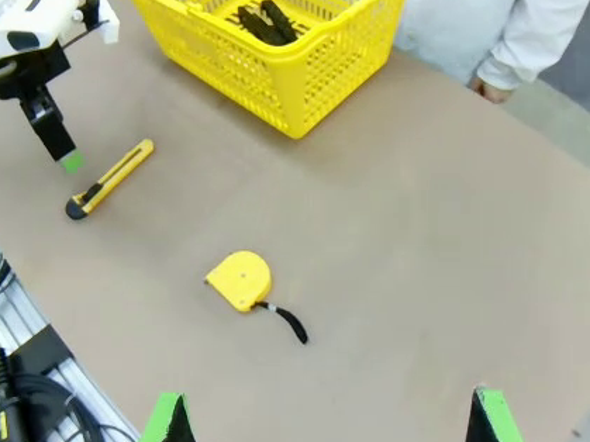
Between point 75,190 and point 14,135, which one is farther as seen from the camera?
point 14,135

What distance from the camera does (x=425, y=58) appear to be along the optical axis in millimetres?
758

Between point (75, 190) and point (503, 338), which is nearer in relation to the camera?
point (503, 338)

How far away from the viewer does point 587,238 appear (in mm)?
542

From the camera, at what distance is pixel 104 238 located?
0.603 meters

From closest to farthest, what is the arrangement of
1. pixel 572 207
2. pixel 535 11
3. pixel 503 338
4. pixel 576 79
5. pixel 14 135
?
pixel 503 338 → pixel 572 207 → pixel 535 11 → pixel 14 135 → pixel 576 79

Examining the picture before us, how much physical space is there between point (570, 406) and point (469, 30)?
20.83 inches

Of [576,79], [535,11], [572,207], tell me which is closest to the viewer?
[572,207]

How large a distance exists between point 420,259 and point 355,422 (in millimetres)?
191

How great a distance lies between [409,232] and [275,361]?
0.206 metres

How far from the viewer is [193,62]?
0.665 metres

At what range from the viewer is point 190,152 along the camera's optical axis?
0.650 meters

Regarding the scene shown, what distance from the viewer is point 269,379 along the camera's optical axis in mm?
504

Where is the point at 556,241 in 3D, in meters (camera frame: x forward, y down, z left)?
(0.544, 0.021, -0.305)

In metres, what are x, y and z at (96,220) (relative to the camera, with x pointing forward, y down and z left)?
(0.618, -0.003, 0.253)

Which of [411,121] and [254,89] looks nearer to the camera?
[254,89]

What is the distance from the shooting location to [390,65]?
69.1 centimetres

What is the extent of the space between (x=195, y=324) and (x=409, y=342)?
0.229m

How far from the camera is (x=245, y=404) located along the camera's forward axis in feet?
1.619

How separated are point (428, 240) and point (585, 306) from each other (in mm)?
197

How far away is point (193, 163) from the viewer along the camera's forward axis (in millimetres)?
642

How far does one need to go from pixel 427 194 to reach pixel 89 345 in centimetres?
42.9

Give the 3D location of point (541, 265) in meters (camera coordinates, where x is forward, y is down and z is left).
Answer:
(0.532, 0.048, -0.279)
